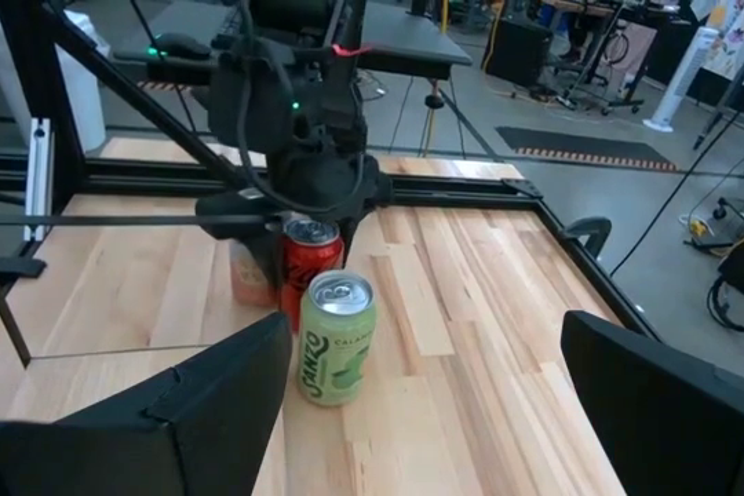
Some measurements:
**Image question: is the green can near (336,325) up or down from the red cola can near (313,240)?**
Down

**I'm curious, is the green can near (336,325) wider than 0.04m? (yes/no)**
Yes

